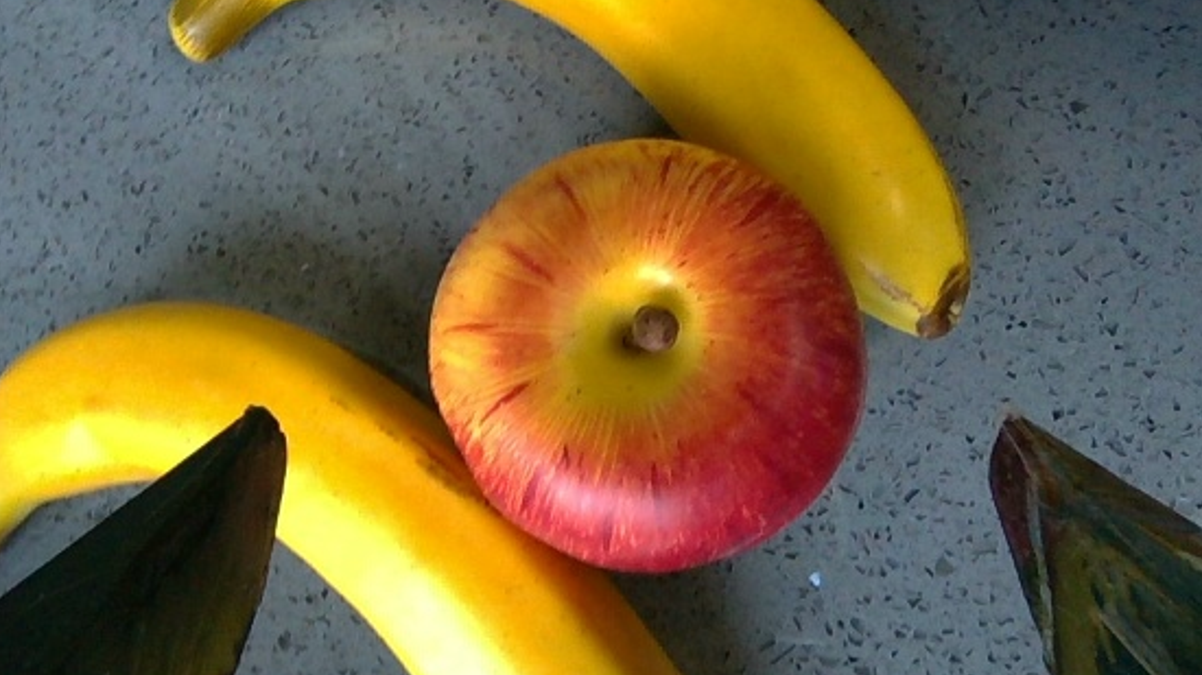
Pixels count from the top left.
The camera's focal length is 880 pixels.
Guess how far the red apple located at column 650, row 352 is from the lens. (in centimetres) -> 13.6 centimetres
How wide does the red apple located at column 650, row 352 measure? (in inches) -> 2.6 inches
